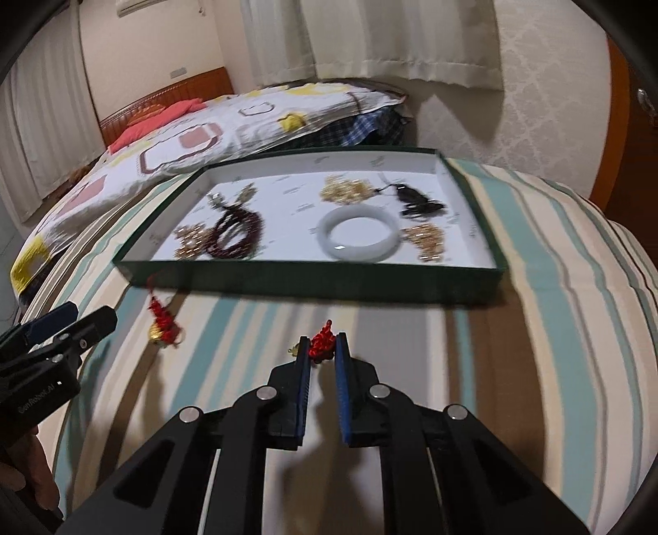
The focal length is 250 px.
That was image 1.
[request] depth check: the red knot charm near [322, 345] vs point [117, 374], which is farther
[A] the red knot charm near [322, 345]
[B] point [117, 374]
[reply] [B]
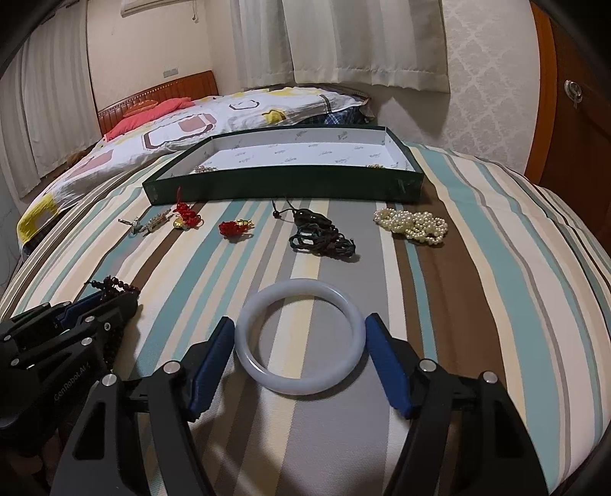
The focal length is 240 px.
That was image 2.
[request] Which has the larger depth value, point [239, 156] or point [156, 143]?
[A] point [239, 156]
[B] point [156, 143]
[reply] [B]
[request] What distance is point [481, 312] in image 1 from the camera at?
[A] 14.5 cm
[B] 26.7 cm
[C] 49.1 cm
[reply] [A]
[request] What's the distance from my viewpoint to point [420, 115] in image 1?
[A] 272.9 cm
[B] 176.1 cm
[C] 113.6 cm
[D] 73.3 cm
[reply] [D]
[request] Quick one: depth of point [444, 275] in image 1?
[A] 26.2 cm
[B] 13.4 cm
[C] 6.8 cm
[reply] [B]
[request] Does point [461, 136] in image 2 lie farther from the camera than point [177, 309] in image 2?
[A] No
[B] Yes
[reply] [B]
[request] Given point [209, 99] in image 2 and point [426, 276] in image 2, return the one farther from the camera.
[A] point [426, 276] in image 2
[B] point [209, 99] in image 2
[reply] [B]
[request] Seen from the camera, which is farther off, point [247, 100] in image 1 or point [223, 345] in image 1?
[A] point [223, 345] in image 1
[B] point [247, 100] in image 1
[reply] [B]
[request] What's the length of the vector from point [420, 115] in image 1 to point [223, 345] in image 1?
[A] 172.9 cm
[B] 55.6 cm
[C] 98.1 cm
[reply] [C]
